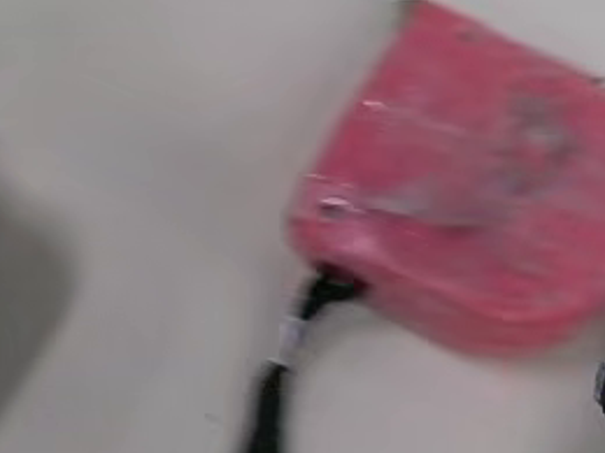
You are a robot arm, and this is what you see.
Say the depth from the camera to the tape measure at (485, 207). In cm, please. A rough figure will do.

Approximately 17 centimetres.

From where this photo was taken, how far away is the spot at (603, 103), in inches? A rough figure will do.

Approximately 7 inches.

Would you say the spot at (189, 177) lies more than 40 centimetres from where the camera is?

No.

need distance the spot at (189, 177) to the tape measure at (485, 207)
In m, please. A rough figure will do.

Approximately 0.05 metres.

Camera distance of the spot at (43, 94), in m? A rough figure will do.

Approximately 0.18 metres.

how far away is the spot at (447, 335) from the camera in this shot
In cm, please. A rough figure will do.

Approximately 16 centimetres.

